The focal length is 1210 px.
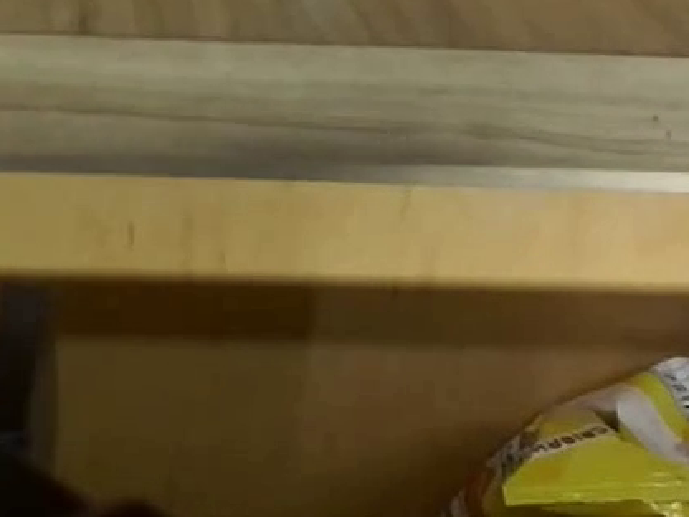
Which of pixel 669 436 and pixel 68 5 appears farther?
pixel 669 436

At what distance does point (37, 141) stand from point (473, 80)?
70 mm

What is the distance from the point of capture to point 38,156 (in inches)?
7.48

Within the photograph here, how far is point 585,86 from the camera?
0.200 meters

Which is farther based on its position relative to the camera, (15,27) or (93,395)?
(93,395)

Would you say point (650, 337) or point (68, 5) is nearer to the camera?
point (68, 5)

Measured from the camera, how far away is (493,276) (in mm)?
332

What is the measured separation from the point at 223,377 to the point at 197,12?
0.520 ft

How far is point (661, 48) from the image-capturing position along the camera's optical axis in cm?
20.2

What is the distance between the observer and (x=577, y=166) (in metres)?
0.209

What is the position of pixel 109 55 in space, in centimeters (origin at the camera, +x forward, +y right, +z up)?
(18.3, -3.6, 3.1)

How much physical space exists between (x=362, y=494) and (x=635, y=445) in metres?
0.078

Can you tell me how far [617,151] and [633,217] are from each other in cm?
12.6

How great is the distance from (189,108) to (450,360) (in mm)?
172

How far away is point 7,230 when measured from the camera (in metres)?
0.300

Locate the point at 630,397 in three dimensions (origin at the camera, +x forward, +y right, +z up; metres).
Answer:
(0.356, 0.078, -0.038)

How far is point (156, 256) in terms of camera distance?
1.020 feet

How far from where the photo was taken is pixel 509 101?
199mm

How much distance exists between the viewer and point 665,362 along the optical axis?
0.356 metres

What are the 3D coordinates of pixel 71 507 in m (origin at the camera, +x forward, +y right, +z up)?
(0.100, -0.023, -0.021)

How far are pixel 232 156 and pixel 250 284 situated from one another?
0.126m
